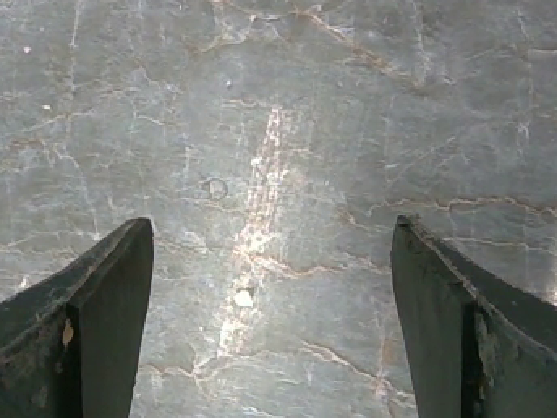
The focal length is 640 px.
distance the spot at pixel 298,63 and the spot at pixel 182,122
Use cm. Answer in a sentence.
A string stretched from the spot at pixel 298,63 to the spot at pixel 182,122 would measure 5.0 centimeters.
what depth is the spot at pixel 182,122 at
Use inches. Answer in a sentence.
The spot at pixel 182,122 appears at a camera distance of 9.3 inches.
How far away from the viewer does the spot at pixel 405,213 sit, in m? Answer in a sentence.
In camera coordinates, the spot at pixel 405,213 has a depth of 0.211 meters.
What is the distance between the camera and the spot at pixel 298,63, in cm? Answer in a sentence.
In camera coordinates, the spot at pixel 298,63 has a depth of 21.9 centimeters.
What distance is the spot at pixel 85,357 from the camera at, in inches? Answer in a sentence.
The z-distance from the camera to the spot at pixel 85,357 is 3.9 inches.
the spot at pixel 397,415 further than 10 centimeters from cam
yes
